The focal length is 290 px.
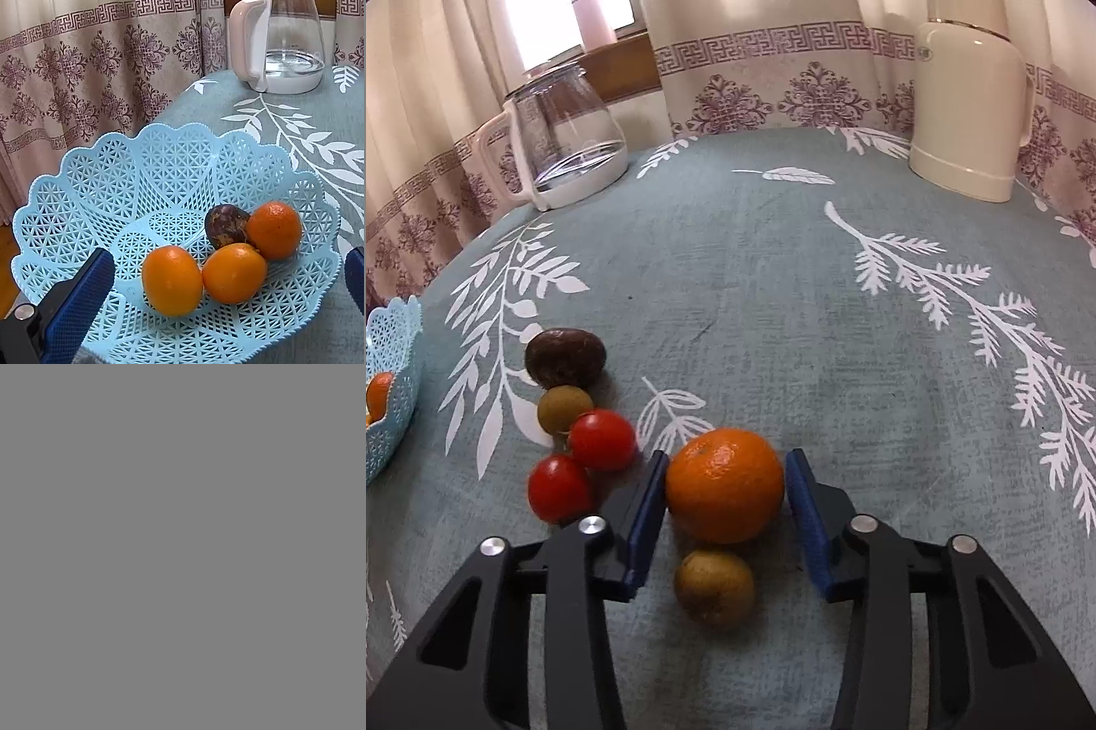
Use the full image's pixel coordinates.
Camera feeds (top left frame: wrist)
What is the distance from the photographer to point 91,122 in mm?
821

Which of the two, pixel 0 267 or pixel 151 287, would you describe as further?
pixel 0 267

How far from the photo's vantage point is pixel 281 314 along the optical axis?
0.455 ft

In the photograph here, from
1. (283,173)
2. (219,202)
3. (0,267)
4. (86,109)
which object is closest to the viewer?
(283,173)

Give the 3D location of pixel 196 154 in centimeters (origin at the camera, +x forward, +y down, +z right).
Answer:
(27.0, -2.6, 1.4)

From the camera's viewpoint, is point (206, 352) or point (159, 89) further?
point (159, 89)

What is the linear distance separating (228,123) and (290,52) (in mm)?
210

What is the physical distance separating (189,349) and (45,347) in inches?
3.64

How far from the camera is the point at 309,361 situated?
0.136m

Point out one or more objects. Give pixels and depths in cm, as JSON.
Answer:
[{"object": "basket", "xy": [118, 172], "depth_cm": 25.9}]

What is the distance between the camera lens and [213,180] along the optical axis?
0.262 meters

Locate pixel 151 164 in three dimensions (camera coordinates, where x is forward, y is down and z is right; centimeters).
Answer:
(26.9, -1.6, -2.8)

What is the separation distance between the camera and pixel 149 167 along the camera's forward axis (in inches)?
10.58

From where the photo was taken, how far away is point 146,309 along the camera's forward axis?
0.589 ft

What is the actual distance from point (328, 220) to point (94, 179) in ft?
0.625

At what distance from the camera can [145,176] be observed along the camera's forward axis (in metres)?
0.267

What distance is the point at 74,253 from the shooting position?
0.658 ft

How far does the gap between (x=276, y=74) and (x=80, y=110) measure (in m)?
0.577
